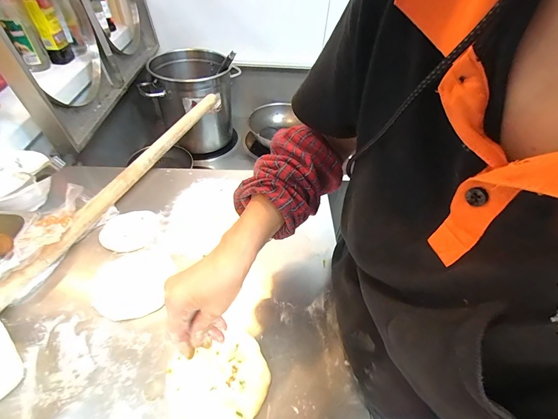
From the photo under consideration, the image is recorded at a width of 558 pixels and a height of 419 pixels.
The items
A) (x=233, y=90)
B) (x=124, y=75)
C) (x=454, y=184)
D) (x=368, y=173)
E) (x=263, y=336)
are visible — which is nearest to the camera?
(x=454, y=184)

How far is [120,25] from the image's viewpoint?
3.754 feet

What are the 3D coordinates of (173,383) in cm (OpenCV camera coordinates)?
(-13.9, 22.9, 38.4)

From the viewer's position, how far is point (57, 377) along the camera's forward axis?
38.7 cm

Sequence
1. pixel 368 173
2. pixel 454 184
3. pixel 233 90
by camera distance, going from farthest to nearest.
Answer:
1. pixel 233 90
2. pixel 368 173
3. pixel 454 184

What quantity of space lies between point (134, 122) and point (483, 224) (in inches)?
51.84

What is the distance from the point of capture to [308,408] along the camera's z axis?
37.9cm

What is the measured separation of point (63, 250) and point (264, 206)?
1.321 ft

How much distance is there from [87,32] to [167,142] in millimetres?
666

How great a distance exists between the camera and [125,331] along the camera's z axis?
1.413 feet

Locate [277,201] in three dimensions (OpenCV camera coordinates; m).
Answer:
(-0.002, -0.010, 0.334)

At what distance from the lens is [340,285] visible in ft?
1.268

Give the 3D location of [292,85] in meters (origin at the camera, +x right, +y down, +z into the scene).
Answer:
(0.066, -0.588, 1.384)

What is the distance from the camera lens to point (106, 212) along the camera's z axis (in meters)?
0.573

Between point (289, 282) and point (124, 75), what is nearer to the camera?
point (289, 282)

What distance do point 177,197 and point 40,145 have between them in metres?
0.392

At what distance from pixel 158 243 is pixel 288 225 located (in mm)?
308

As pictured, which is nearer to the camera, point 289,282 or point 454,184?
point 454,184

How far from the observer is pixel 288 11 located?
3.943 ft

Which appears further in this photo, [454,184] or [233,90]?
[233,90]

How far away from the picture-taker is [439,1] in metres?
0.173

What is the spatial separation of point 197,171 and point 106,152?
819 mm

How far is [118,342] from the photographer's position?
0.420m
